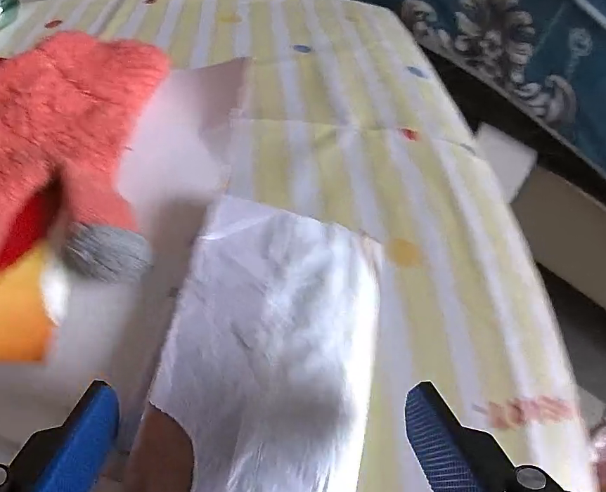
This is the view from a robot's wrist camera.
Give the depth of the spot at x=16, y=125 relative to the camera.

14 cm

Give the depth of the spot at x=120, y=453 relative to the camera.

11 cm

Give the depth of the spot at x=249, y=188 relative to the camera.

18 cm

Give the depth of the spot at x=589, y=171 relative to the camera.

44 cm

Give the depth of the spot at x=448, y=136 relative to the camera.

23 cm

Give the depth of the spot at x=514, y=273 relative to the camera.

18 cm

